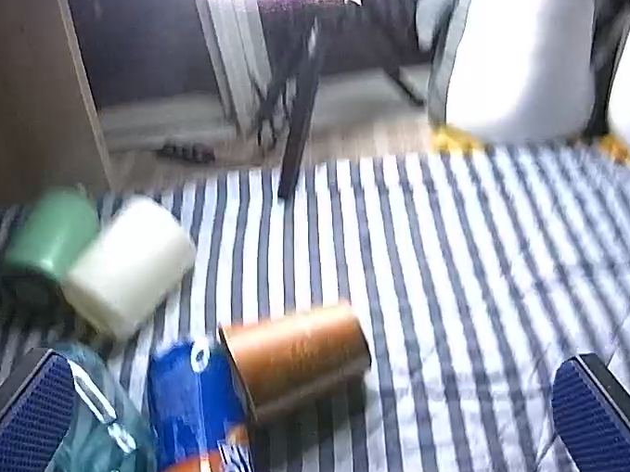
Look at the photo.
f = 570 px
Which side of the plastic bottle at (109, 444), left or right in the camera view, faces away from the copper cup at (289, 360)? left
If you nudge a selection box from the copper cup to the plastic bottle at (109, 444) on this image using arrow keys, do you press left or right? left
